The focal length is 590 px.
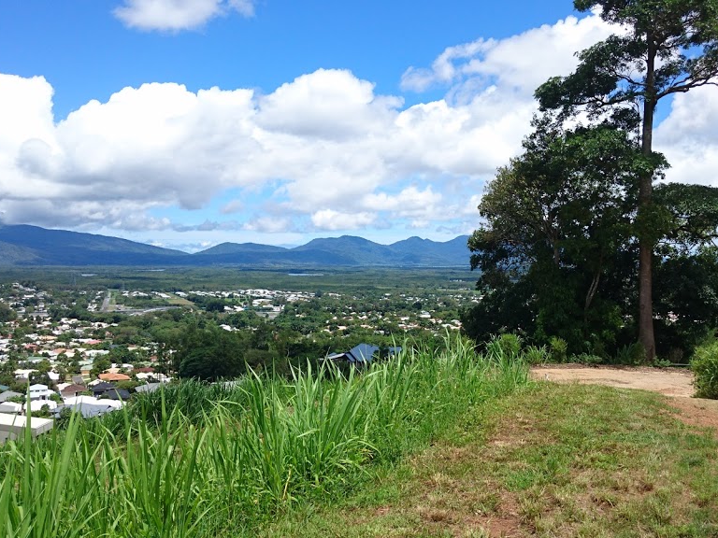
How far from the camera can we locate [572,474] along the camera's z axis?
388 cm

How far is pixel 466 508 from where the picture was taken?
11.6 ft

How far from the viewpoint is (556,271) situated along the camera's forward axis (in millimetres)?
13993

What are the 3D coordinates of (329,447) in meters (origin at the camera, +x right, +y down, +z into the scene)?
(-0.20, 1.26, 4.22)

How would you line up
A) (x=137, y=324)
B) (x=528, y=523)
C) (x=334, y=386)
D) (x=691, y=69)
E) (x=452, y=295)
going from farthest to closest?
(x=452, y=295) → (x=137, y=324) → (x=691, y=69) → (x=334, y=386) → (x=528, y=523)

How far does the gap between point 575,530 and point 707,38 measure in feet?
41.2

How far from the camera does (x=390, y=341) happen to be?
276 inches

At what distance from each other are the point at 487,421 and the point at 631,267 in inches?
440

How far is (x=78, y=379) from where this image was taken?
21816 mm

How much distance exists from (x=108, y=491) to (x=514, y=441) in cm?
297

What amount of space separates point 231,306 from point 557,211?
181 feet

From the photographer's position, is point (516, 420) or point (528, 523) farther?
point (516, 420)

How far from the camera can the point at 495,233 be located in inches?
631

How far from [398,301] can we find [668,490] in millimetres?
60005

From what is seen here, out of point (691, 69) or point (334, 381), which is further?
point (691, 69)

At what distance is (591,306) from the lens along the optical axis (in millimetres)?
13958

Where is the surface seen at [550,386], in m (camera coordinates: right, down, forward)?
(2.31, 1.42, 7.02)

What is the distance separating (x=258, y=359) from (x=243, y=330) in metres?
19.9

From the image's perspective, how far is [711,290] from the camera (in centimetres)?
1348

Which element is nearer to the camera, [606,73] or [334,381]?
[334,381]

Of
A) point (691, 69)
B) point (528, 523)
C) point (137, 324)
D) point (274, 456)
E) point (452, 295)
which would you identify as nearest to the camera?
point (528, 523)

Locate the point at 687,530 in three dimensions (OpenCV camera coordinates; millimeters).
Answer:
(1751, 1400, 3047)

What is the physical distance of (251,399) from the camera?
420cm
